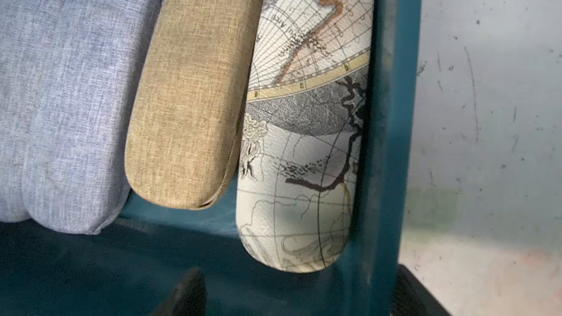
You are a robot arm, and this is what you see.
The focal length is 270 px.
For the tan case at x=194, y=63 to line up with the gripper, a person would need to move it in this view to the right.
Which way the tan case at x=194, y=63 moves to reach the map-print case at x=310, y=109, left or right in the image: right.
